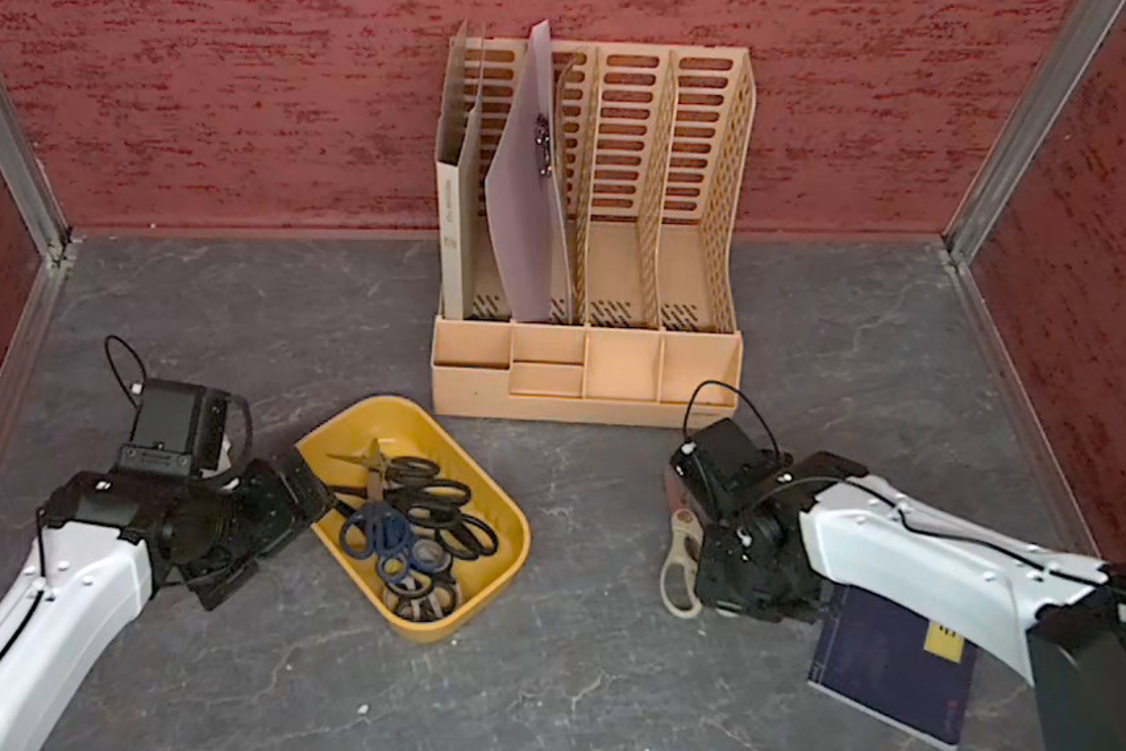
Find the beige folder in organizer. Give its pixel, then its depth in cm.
(455, 266), 96.2 cm
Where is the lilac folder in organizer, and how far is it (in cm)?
(535, 269), 109.9 cm
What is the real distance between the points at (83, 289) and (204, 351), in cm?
19.3
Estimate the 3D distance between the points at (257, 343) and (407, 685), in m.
0.444
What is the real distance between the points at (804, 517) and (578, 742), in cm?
34.3
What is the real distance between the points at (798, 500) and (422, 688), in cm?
41.1
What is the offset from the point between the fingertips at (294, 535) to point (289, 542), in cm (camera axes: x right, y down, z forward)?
1.3, -1.5, -9.4
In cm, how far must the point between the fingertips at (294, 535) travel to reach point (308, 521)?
9.8
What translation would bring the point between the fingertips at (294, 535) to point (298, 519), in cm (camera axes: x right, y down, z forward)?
2.1, -3.4, -9.7
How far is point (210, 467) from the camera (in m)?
0.692
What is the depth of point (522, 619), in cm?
91.5
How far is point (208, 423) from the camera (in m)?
0.687
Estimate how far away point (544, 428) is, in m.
1.052
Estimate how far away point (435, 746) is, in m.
0.840
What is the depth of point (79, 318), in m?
1.148
